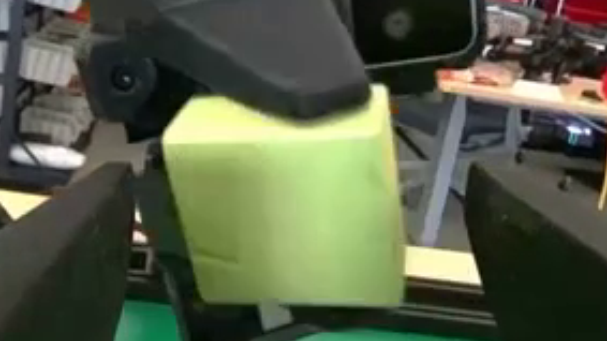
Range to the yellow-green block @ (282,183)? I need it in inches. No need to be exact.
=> 4 in or so.
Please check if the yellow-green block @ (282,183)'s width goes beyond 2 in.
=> No.
